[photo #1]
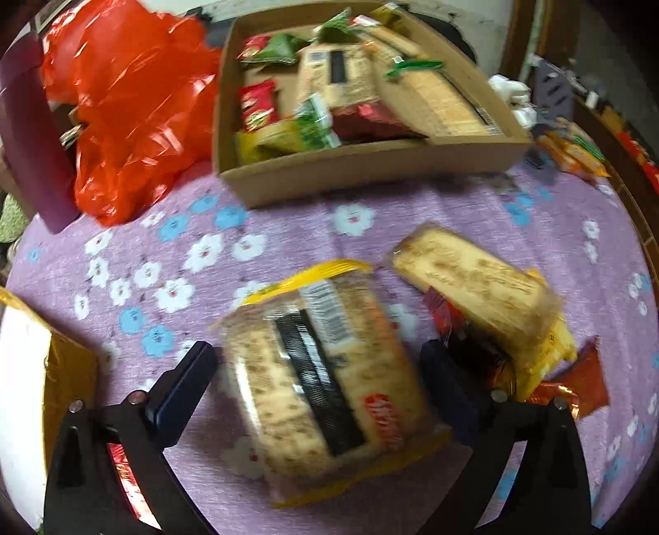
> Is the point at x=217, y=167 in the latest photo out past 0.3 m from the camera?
Nope.
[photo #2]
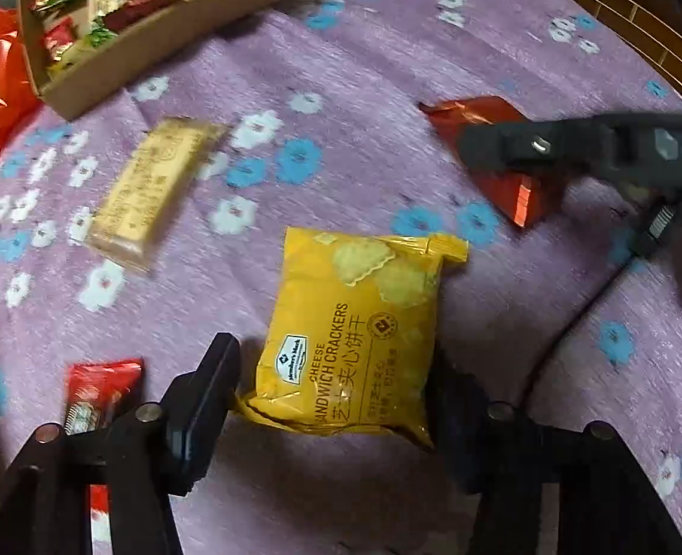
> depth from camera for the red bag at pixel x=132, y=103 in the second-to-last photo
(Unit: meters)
0.115 m.
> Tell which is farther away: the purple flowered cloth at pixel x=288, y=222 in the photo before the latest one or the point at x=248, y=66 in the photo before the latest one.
The point at x=248, y=66 in the photo before the latest one.
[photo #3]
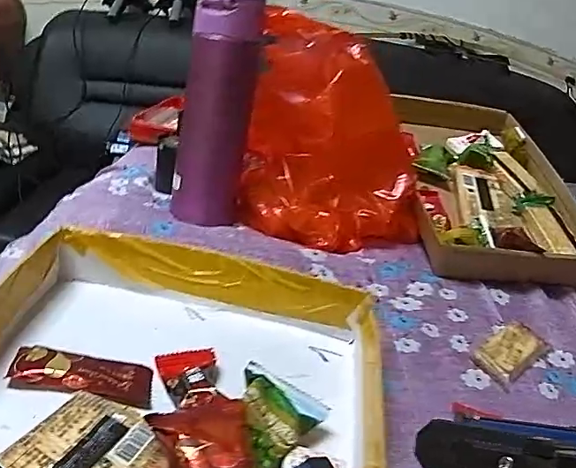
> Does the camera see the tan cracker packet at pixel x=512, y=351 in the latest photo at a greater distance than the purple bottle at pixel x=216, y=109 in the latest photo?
Nope.
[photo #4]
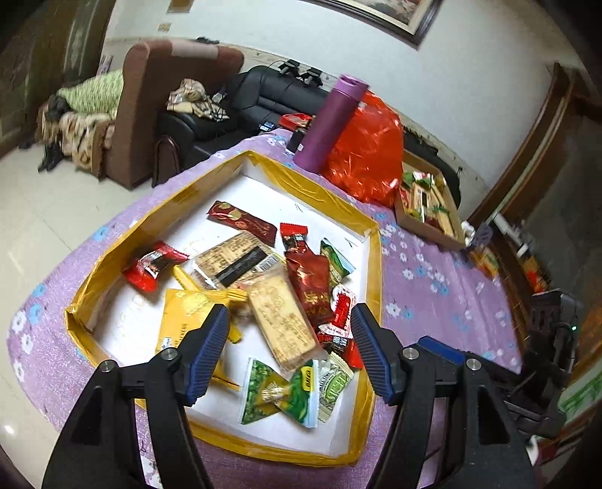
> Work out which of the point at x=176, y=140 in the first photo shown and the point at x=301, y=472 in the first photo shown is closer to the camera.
The point at x=301, y=472 in the first photo shown.
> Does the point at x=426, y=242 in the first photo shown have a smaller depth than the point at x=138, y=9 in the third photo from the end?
Yep.
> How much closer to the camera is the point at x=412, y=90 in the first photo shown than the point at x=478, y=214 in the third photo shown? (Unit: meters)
0.398 m.
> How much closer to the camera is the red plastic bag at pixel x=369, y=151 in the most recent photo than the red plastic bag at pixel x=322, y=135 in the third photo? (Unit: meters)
0.079 m.
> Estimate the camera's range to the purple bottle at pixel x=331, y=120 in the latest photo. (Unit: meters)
0.387 m.
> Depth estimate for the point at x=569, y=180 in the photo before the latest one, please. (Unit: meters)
1.626 m.
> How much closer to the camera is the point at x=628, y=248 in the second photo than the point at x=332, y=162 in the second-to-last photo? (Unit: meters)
0.361 m.
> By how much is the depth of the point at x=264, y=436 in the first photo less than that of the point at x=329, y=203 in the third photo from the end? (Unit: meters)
0.084 m.
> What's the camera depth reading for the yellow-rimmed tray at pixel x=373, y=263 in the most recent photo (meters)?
0.282 m.
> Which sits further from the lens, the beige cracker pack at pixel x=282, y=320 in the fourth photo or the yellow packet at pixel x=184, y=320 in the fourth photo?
The beige cracker pack.
